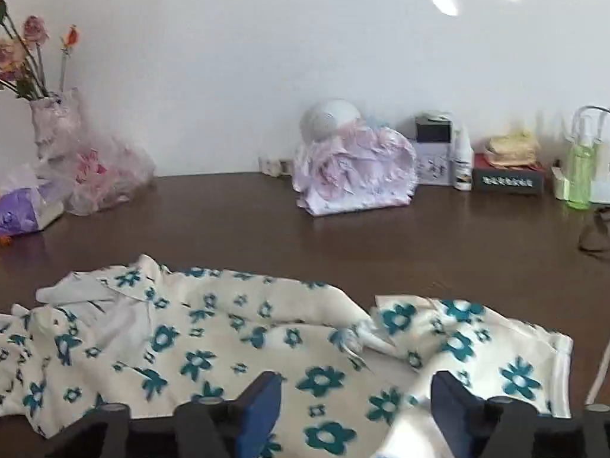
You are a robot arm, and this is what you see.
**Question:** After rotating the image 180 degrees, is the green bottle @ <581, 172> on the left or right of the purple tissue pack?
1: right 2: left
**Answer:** 2

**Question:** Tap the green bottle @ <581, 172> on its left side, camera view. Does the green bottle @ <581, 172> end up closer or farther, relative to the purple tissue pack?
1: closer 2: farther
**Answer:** 2

